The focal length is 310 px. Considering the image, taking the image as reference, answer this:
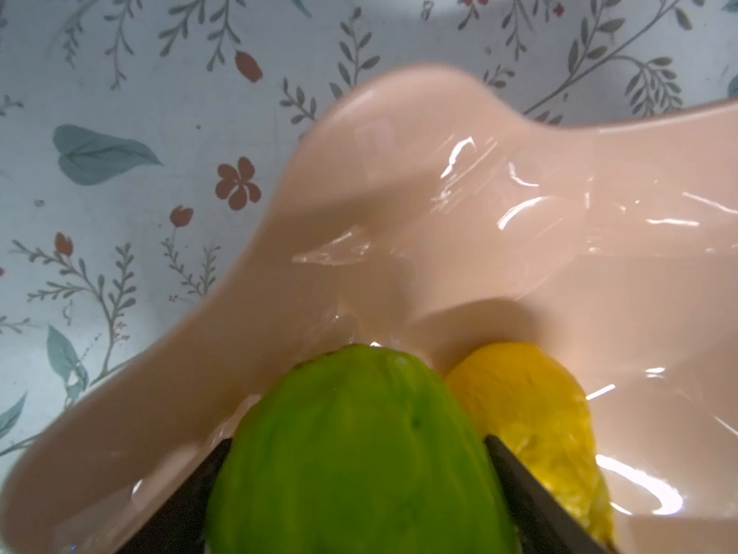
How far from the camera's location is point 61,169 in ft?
0.333

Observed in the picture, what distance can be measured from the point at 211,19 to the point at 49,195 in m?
0.079

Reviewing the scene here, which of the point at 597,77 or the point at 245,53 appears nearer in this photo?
the point at 245,53

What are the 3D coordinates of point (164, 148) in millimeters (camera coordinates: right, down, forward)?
(-72, -42, 106)

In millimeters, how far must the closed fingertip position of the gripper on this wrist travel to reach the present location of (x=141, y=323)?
94

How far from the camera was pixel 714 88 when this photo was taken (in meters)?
0.135

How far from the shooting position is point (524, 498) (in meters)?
0.072

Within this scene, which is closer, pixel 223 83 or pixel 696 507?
pixel 223 83

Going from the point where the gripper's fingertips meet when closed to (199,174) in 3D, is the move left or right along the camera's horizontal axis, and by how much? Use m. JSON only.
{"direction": "left", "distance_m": 0.056}

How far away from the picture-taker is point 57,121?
0.323 feet

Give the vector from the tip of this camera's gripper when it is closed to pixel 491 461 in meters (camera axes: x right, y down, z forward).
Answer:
(0.037, -0.005, -0.010)

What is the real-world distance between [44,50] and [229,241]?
0.251ft

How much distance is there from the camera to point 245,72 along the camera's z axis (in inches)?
4.13

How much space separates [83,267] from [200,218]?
46 mm

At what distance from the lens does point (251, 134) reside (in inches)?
4.31

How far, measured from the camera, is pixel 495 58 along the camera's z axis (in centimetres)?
11.8

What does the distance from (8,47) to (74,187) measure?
40mm

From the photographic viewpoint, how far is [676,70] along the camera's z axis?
0.131 meters

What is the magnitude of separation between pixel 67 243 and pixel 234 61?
0.085 m

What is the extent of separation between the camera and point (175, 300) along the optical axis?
118mm

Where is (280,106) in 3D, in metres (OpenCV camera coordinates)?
(-0.032, -0.056, 0.109)

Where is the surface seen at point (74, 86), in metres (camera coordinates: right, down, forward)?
(-0.096, -0.058, 0.097)

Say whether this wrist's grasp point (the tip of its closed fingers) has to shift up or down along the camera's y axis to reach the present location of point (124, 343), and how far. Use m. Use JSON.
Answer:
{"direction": "up", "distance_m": 0.027}

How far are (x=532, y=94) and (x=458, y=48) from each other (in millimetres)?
34
